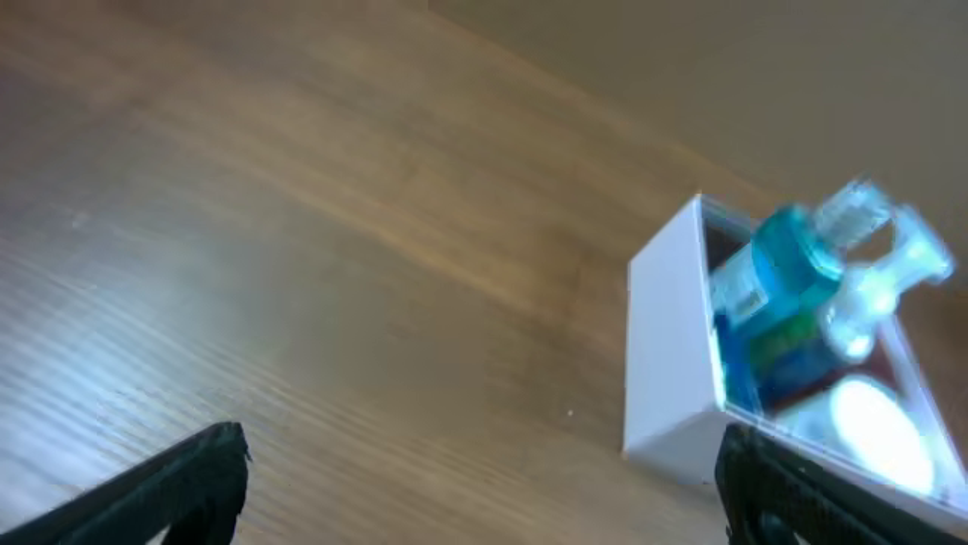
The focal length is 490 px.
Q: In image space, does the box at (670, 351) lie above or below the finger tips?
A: above
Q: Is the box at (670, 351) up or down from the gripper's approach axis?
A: down
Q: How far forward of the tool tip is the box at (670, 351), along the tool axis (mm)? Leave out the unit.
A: 204
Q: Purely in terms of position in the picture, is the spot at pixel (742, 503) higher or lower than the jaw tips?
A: lower
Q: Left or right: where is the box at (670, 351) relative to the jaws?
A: right
